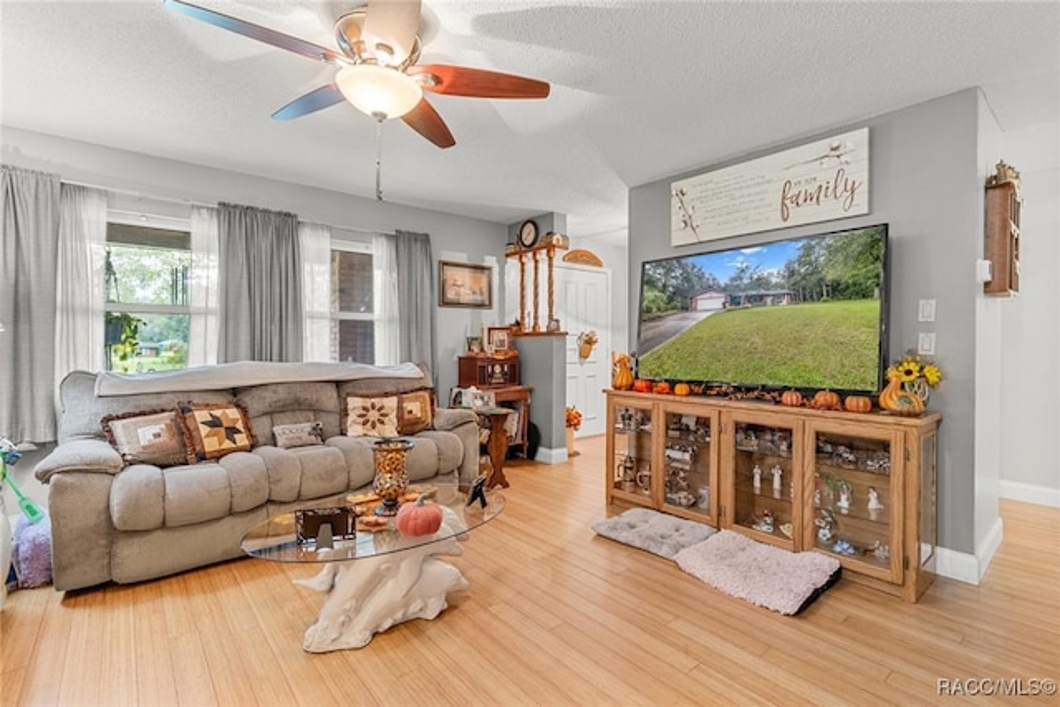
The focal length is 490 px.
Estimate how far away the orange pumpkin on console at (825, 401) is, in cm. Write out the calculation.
Endpoints: (809, 402), (841, 404)
Physical size ≈ 17.8 cm
Apparent size = sqrt((841 - 809)^2 + (404 - 402)^2) = 32 px
Distance = focal length * physical size / apparent size = 490 * 17.8 / 32 = 272.6 cm
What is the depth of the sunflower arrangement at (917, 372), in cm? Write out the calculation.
Endpoints: (888, 368), (942, 377)
Physical size ≈ 28.4 cm
Apparent size = sqrt((942 - 888)^2 + (377 - 368)^2) = 55 px
Distance = focal length * physical size / apparent size = 490 * 28.4 / 55 = 253.0 cm
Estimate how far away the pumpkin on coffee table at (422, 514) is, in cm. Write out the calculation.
Endpoints: (395, 517), (443, 517)
Physical size ≈ 19.8 cm
Apparent size = 443 - 395 = 48 px
Distance = focal length * physical size / apparent size = 490 * 19.8 / 48 = 202.1 cm
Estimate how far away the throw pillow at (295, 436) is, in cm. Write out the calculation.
Endpoints: (274, 438), (323, 431)
Physical size ≈ 34.7 cm
Apparent size = sqrt((323 - 274)^2 + (438 - 431)^2) = 49 px
Distance = focal length * physical size / apparent size = 490 * 34.7 / 49 = 347.0 cm
